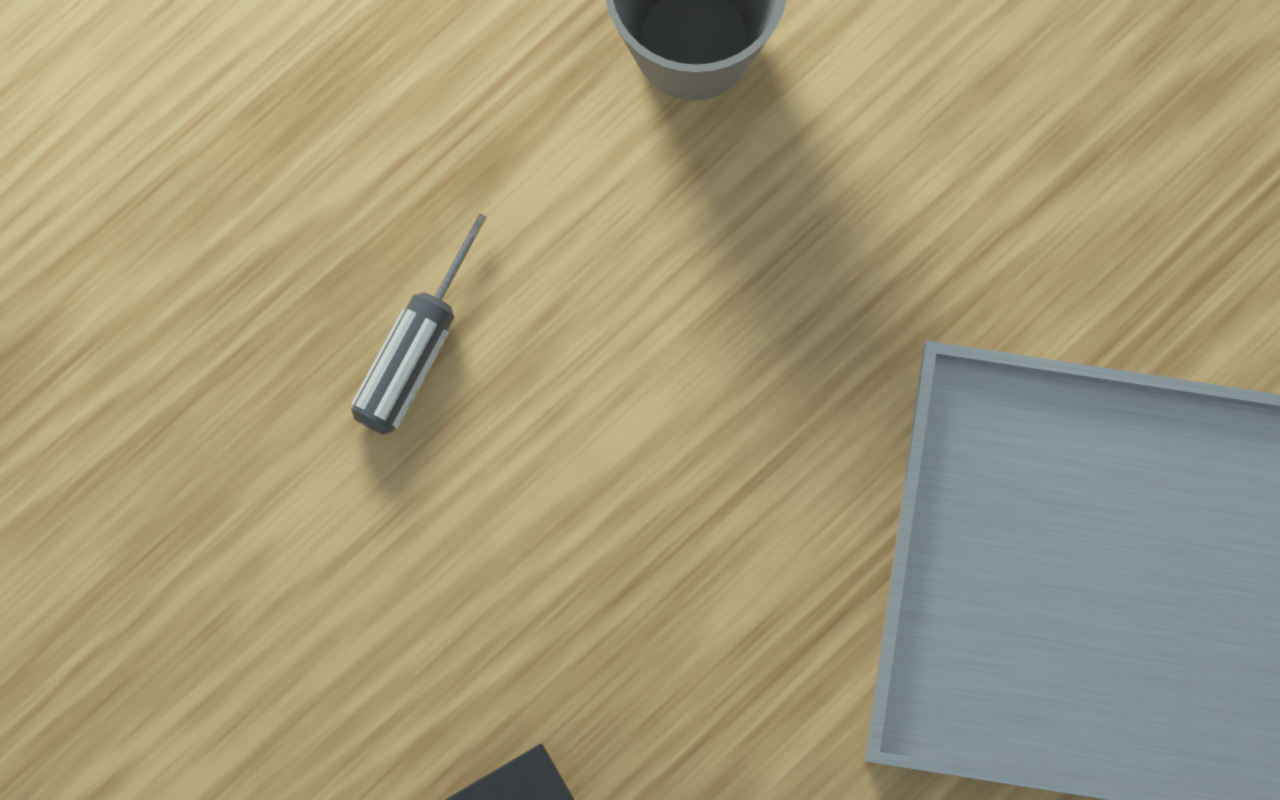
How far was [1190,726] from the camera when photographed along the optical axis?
3.382ft

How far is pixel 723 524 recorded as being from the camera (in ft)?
3.44

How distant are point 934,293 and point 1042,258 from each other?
48 millimetres

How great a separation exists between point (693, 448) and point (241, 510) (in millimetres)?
190

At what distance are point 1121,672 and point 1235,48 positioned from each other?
0.889 feet

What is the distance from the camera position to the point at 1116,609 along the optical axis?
40.86 inches

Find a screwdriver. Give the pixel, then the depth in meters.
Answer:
[408,352], 1.038 meters

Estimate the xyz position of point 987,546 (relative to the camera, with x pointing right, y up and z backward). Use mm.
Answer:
(144, -61, -1042)

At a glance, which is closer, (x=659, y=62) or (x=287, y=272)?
(x=659, y=62)

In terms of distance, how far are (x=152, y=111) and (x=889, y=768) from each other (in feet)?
1.37

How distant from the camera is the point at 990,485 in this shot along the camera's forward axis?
1.05 m

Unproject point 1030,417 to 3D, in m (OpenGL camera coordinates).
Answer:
(0.163, -0.007, -1.050)

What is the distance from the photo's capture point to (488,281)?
41.85 inches

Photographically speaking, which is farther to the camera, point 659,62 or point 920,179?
point 920,179

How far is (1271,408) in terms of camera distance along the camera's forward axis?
104.8 centimetres

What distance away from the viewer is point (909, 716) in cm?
103.2

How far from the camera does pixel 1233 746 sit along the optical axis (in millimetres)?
1029
